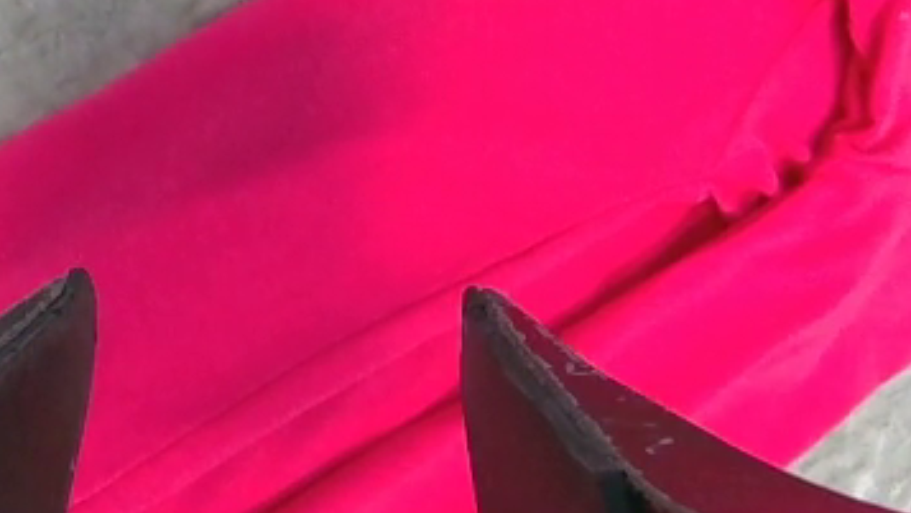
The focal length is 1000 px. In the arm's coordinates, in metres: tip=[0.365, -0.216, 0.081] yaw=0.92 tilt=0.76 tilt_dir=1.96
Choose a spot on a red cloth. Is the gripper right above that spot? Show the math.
Red cloth: at (524, 29)
Spot straight below the gripper: (156, 204)
Gap right in the picture ≈ 0.086 m
Gap up in the picture ≈ 0.034 m
Picture right, in the arm's axes = (cos(yaw), sin(yaw)) = (cos(0.92), sin(0.92)) = (0.606, 0.796)
Picture up, in the arm's axes = (-sin(yaw), cos(yaw)) = (-0.796, 0.606)
Move = gap right × picture right + gap up × picture up = 0.086 × (0.606, 0.796) + 0.034 × (-0.796, 0.606) = (0.025, 0.089) m
New position = tip + move = (0.365, -0.216) + (0.025, 0.089) = (0.390, -0.127) m
Distance to move = √(0.025² + 0.089²) = 0.092 m
Lined up (within 0.02 m)? 0.092 ≥ 0.02, so no
